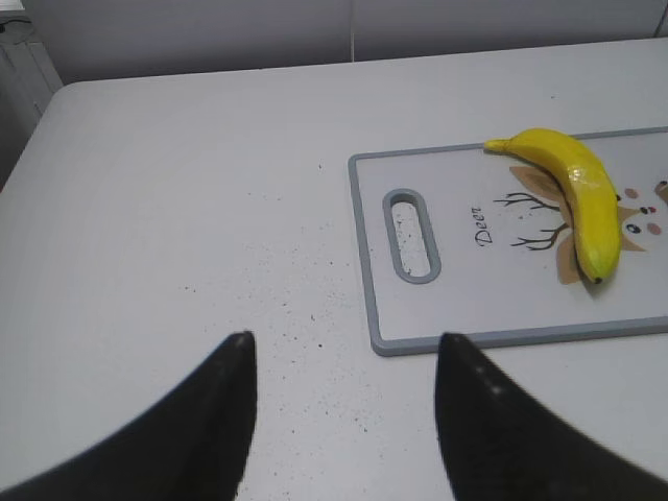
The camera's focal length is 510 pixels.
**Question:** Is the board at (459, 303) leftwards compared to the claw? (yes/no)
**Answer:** no

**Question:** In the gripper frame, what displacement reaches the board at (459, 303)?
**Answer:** right 9.5 centimetres, down 12.4 centimetres, forward 26.8 centimetres

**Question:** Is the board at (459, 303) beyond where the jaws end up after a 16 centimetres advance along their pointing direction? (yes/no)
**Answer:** yes

